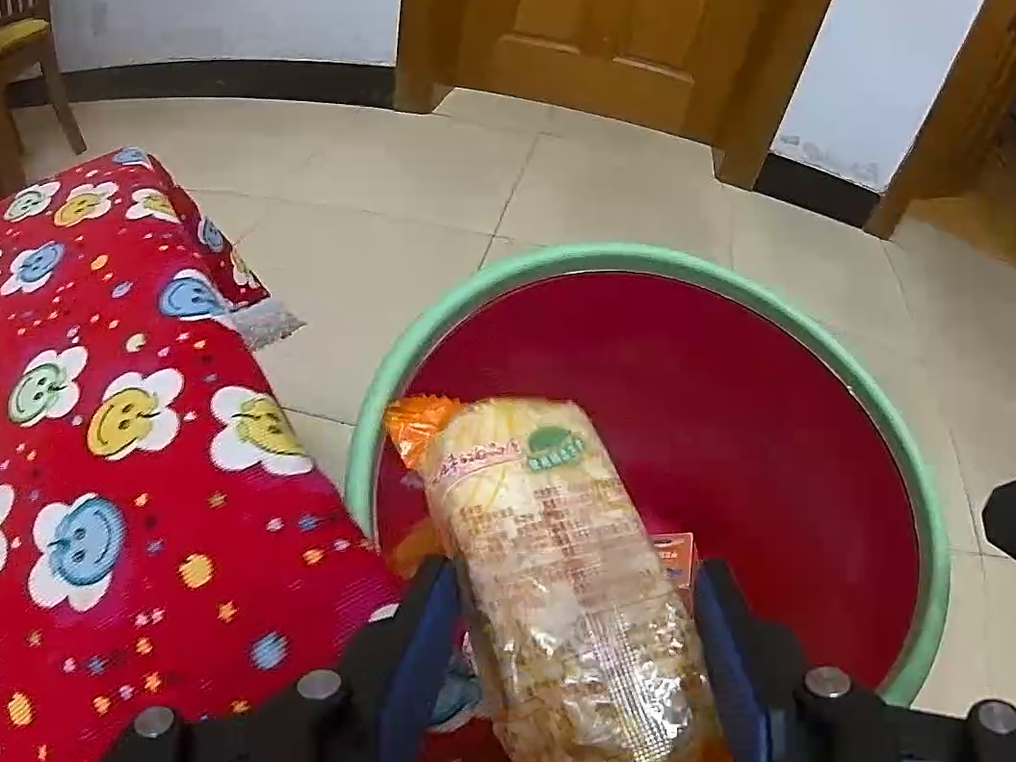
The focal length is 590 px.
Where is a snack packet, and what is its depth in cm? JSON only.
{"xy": [584, 635], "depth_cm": 10.1}
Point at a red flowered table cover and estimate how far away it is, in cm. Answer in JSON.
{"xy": [81, 518], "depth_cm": 12.4}
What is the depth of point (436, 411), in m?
0.14
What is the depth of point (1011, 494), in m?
0.13
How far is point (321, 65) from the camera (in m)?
1.27
